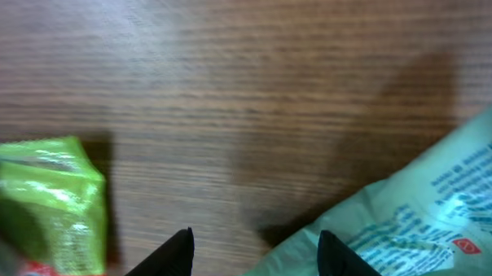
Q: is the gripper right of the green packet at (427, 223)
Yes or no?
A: no
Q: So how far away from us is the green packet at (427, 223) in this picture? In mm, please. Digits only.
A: 95
